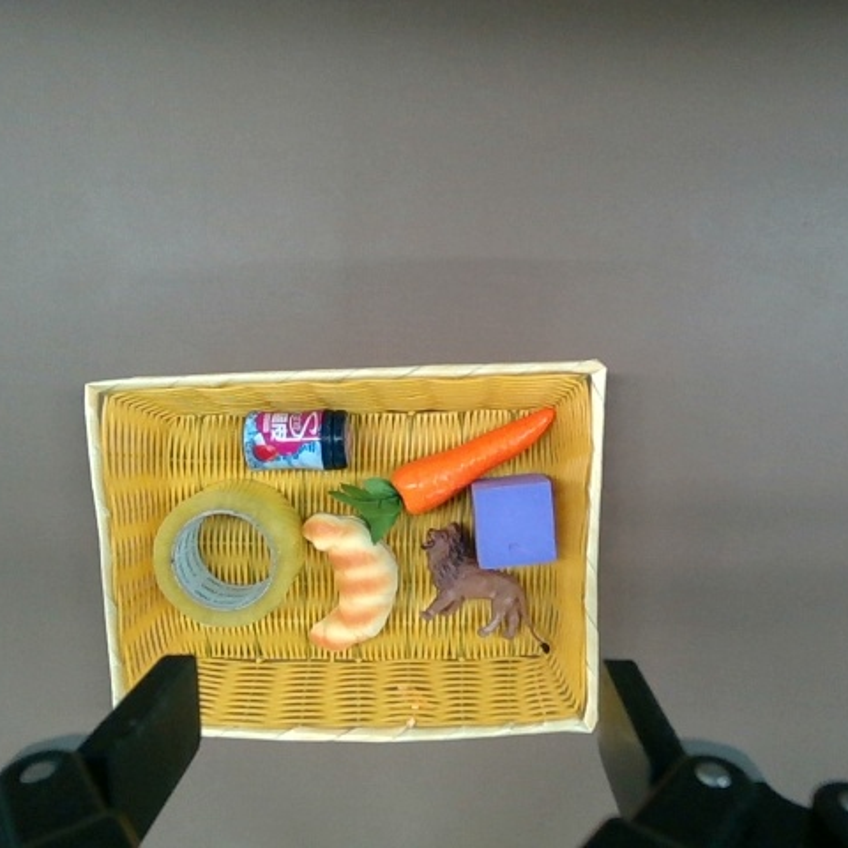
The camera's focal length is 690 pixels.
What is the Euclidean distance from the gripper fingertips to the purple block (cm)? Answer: 36.1 cm.
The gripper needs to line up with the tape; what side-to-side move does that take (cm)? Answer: 18.9 cm to the left.
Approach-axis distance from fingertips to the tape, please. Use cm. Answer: 37.2 cm.
